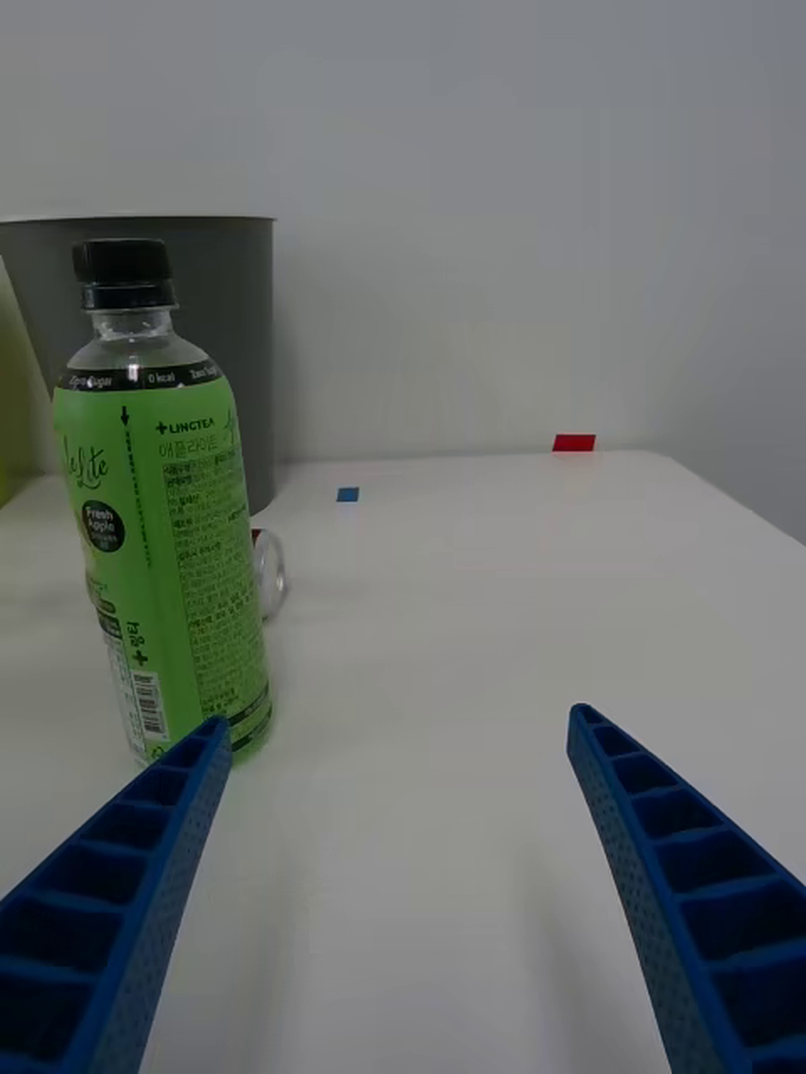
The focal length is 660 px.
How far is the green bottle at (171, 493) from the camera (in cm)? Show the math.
Actual span ≈ 6.1 cm
Edges: (74, 514), (245, 478)
Apparent span = sqrt((245 - 74)^2 + (514 - 478)^2) = 175 px
Depth = focal length * actual span / apparent span = 660 * 6.1 / 175 = 23.0 cm
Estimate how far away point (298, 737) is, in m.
0.301
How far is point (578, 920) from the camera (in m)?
0.216
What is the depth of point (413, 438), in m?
0.690
